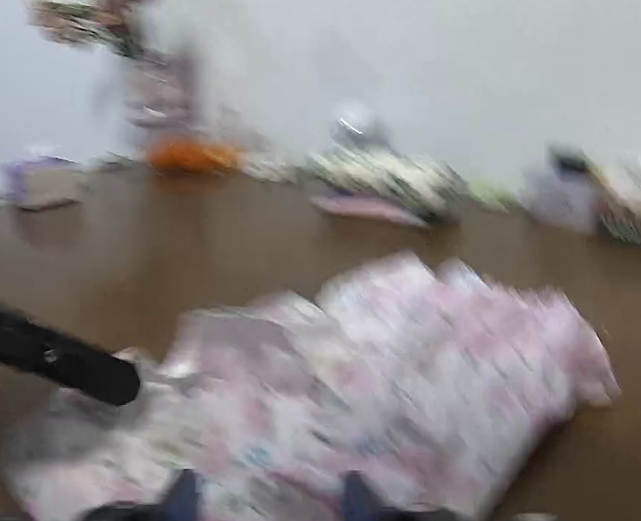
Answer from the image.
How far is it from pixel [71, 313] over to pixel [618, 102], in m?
0.770 m

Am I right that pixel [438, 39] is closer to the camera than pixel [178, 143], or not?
Yes

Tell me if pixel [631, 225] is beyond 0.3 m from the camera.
Yes

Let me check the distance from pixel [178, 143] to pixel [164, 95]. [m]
0.171 m

